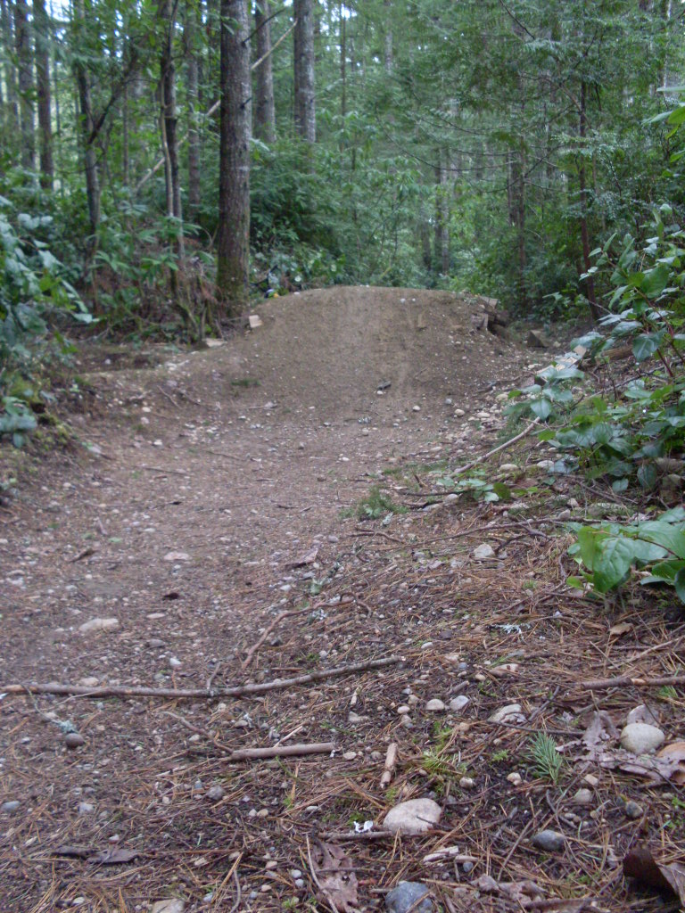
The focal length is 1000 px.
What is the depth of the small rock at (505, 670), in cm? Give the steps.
Edge pixels: (488, 672), (519, 668)
Physical size ≈ 4.5 cm
Apparent size = √((519 − 488)² + (672 − 668)²) = 31 px
Distance from the camera = focal length × physical size ÷ apparent size = 1000 × 4.5 ÷ 31 = 145.2 cm
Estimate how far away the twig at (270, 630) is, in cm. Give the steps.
Edge pixels: (241, 670), (307, 607)
Physical size ≈ 14.6 cm
Apparent size = √((307 − 241)² + (670 − 607)²) = 91 px
Distance from the camera = focal length × physical size ÷ apparent size = 1000 × 14.6 ÷ 91 = 160.4 cm
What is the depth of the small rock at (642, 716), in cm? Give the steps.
Edge pixels: (626, 717), (659, 719)
Physical size ≈ 4.2 cm
Apparent size = √((659 − 626)² + (719 − 717)²) = 33 px
Distance from the camera = focal length × physical size ÷ apparent size = 1000 × 4.2 ÷ 33 = 127.3 cm
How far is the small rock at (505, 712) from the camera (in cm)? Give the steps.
Edge pixels: (489, 718), (524, 715)
Physical size ≈ 4.7 cm
Apparent size = √((524 − 489)² + (718 − 715)²) = 35 px
Distance from the camera = focal length × physical size ÷ apparent size = 1000 × 4.7 ÷ 35 = 134.3 cm
